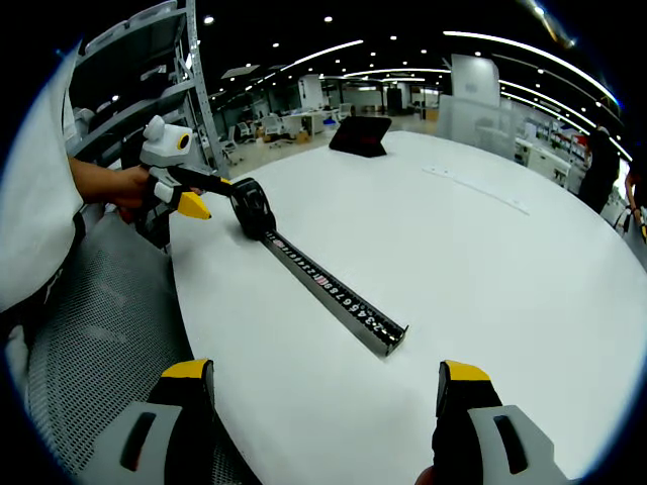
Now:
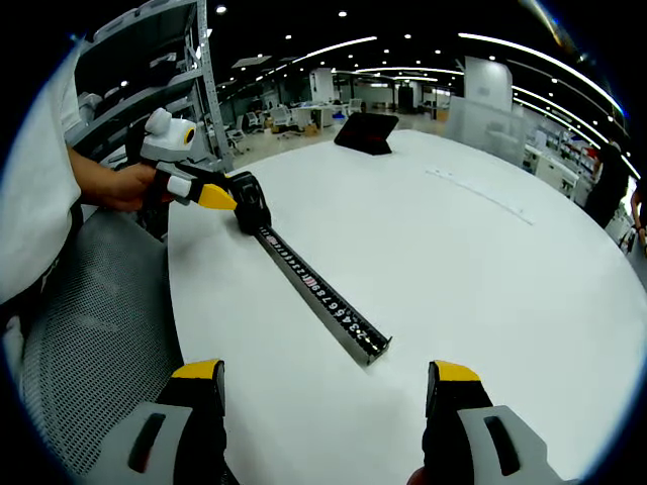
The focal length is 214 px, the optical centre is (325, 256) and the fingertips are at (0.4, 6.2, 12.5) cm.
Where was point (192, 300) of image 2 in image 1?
[200, 306]
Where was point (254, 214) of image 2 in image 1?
[258, 220]
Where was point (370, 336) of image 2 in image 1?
[386, 327]
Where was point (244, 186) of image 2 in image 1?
[248, 192]
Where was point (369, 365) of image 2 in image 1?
[387, 355]
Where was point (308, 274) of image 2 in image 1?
[319, 273]
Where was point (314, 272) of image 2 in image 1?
[325, 271]
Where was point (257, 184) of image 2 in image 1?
[260, 189]
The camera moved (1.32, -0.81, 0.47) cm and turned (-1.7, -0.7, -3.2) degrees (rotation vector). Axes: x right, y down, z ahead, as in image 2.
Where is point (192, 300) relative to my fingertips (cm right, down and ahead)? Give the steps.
In image 1: (200, 306)
Lens distortion: too large to triangulate
Estimated depth ≈ 22.9 cm
Right of the camera ≈ -16.8 cm
Down from the camera ≈ 5.6 cm
From the fingertips = (right, down, depth) - fingertips = (-16.8, 5.6, 22.9) - (0.4, 6.2, 12.5) = (-17.2, -0.6, 10.4) cm
Is that point where the fingertips would close? no
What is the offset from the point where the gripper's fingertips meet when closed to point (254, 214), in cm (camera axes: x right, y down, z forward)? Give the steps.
In image 1: (258, 220)
Lens distortion: small
With the camera's turn undone = (258, 220) rotated by (1.7, 0.7, 3.2) degrees = (263, 210)
Disparity in x = 263 - 254 = 9 px, too small to triangulate
Estimated depth ≈ 30.2 cm
Right of the camera ≈ -10.7 cm
Down from the camera ≈ -6.2 cm
From the fingertips = (right, down, depth) - fingertips = (-10.7, -6.2, 30.2) - (0.4, 6.2, 12.5) = (-11.1, -12.4, 17.7) cm
Is that point where the fingertips would close? no
